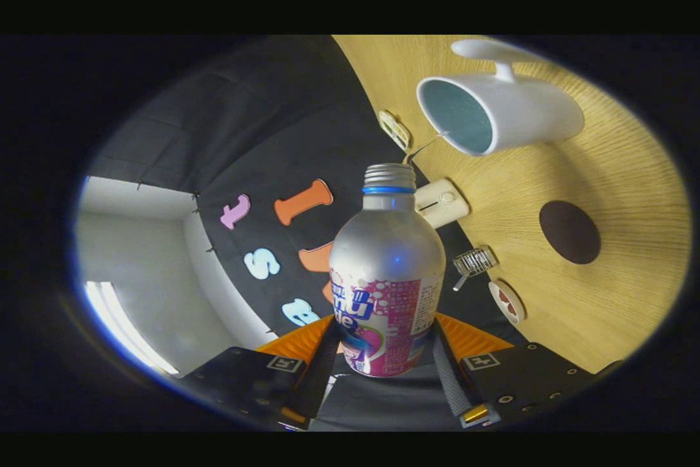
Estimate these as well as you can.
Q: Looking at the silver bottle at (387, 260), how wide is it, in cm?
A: 5.6 centimeters
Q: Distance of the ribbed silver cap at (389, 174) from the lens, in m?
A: 0.100 meters
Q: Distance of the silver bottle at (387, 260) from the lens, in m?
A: 0.095 meters
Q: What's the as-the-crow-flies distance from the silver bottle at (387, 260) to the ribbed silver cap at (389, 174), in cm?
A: 5.3 centimeters
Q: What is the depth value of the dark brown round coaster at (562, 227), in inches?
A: 5.9 inches
